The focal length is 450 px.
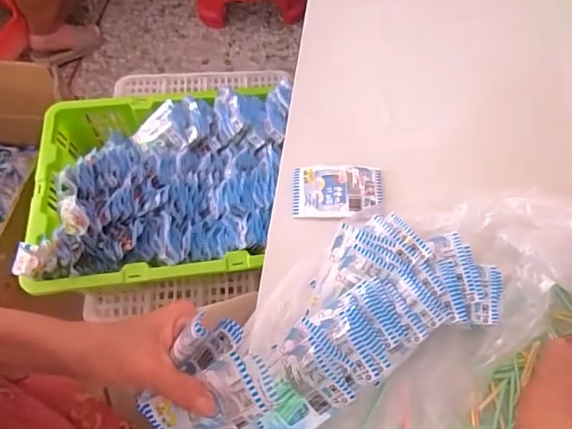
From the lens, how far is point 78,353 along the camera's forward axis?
13.20 inches

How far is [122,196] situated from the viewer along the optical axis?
0.752 m

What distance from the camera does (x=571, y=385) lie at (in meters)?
0.349

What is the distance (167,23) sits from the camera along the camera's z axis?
162.6 cm

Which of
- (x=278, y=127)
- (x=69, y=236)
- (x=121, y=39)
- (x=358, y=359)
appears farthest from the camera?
(x=121, y=39)

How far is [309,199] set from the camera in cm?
53.3

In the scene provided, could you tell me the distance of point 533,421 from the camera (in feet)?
1.079

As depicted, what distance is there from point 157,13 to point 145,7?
6.9cm

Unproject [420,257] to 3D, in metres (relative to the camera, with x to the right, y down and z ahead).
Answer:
(0.138, 0.044, 0.451)

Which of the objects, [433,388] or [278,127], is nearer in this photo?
[433,388]

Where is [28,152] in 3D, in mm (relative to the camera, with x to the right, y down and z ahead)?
(-665, -162, 1230)

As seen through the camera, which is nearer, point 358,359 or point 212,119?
point 358,359

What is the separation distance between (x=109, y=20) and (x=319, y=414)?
1.624 meters

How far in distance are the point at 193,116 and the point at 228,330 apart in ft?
1.854

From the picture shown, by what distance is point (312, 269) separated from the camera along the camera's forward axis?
0.493 meters

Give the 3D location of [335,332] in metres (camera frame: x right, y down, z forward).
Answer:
(0.046, 0.106, 0.403)

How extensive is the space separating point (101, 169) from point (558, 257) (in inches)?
27.05

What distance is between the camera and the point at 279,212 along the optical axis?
53.6 cm

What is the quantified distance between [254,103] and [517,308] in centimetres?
58.4

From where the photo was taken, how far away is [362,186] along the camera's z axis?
53.5 cm

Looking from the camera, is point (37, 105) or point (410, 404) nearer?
point (410, 404)

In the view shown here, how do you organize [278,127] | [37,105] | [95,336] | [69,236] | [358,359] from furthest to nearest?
1. [37,105]
2. [278,127]
3. [69,236]
4. [358,359]
5. [95,336]

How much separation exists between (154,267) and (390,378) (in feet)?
1.367
